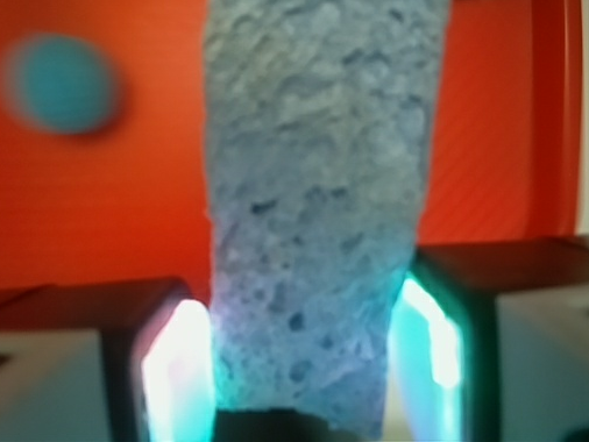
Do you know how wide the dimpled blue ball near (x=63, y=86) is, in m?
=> 0.048 m
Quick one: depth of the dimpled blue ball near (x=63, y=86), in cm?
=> 16.3 cm
